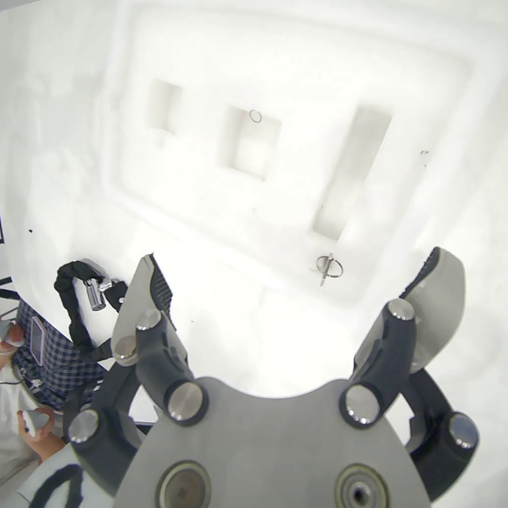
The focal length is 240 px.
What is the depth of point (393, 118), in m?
0.15
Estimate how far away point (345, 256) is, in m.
0.18
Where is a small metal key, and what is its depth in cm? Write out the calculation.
Position in the image: (330, 269)
Edges: (321, 255), (332, 277)
Size in the image = sqrt((332 - 321)^2 + (277 - 255)^2) = 25 px
Real size ≈ 2.0 cm
Distance from the camera = focal length * real size / size in the image = 240 * 2.0 / 25 = 19.2 cm
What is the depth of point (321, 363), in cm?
25.5
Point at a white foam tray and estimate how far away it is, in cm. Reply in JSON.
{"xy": [291, 62], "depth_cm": 16.4}
